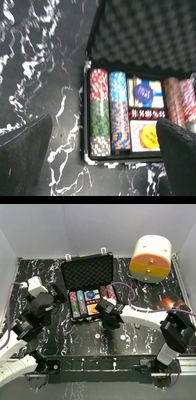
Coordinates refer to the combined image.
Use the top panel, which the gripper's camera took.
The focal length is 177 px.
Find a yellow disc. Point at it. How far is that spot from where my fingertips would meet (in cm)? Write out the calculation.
Where the fingertips would meet: pixel (102, 120), depth ≈ 14.9 cm
Yellow disc: pixel (148, 137), depth ≈ 37.6 cm
Ahead = object depth - fingertip depth = 37.6 - 14.9 = 22.7 cm
Right of the fingertips ≈ 9.4 cm
Down from the fingertips ≈ 6.3 cm
Straight-line distance = √(ahead² + right² + down²) = √(22.7² + 9.4² + 6.3²) = 25.4 cm
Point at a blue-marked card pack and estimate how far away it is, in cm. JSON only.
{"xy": [157, 87], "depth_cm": 43.4}
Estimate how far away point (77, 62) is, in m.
0.42
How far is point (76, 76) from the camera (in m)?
0.41
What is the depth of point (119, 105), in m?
0.37
